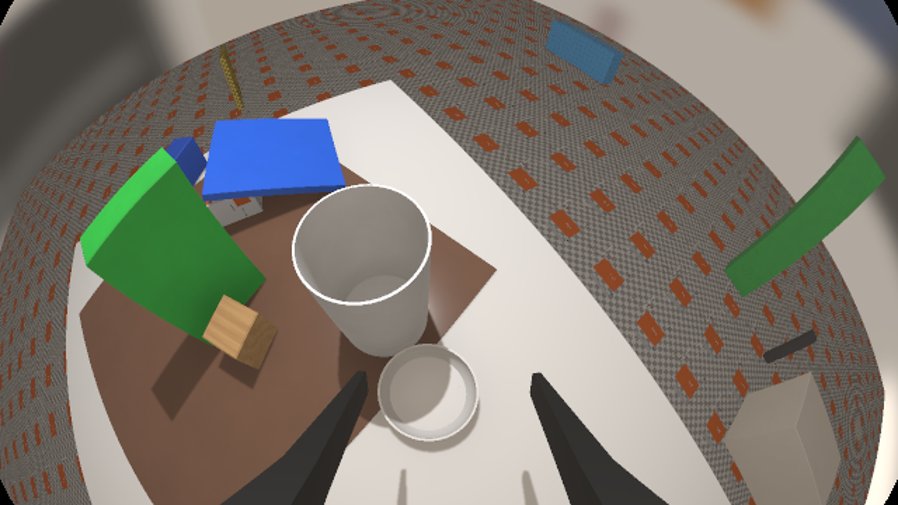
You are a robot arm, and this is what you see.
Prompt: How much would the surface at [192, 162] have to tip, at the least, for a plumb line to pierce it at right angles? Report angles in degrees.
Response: 90

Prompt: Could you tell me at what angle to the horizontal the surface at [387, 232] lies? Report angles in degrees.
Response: 90

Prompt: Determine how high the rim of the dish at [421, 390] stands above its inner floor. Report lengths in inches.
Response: 0.5

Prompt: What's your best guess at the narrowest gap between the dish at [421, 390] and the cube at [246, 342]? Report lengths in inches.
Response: 3.8

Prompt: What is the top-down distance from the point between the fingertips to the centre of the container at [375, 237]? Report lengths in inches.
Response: 3.1

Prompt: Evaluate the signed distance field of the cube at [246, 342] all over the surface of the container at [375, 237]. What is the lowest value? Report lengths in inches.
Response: 2.2

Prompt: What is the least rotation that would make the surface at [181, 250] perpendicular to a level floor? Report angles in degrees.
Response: 0

